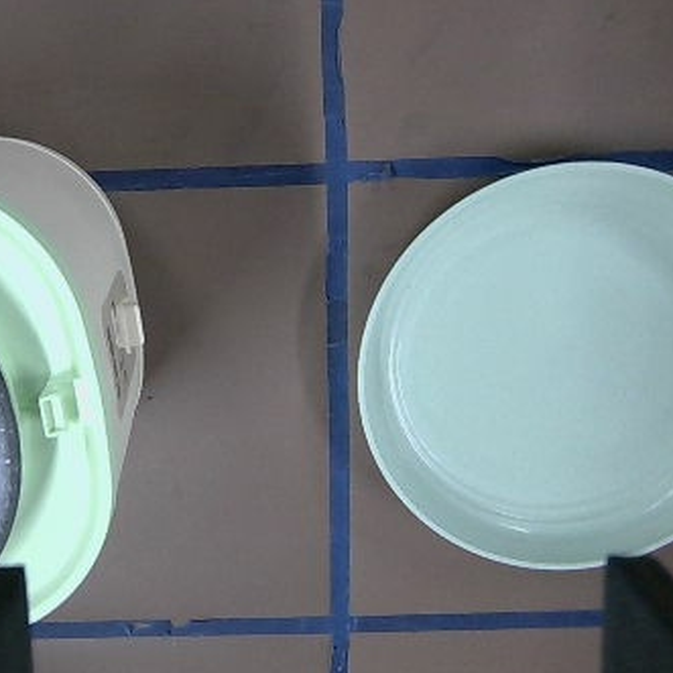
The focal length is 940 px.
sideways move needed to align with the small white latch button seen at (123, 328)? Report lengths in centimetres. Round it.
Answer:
6 left
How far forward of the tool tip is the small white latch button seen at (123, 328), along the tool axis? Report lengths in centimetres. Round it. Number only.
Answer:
20
